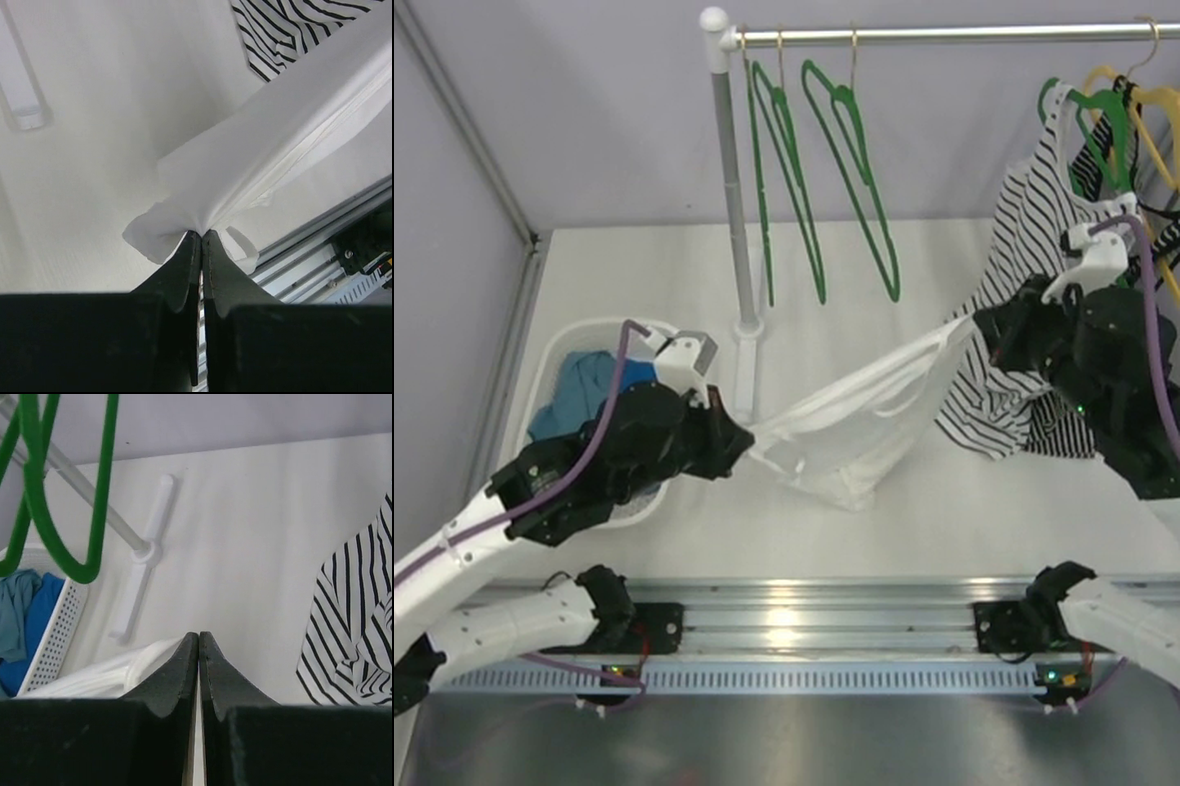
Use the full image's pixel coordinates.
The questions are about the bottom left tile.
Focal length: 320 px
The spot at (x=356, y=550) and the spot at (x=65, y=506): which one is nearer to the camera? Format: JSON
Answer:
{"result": "spot at (x=356, y=550)"}
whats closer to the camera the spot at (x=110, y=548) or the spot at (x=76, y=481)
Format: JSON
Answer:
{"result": "spot at (x=76, y=481)"}
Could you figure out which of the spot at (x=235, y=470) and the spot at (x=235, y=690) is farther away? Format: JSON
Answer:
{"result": "spot at (x=235, y=470)"}
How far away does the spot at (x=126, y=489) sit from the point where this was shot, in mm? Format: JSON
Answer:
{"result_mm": 752}
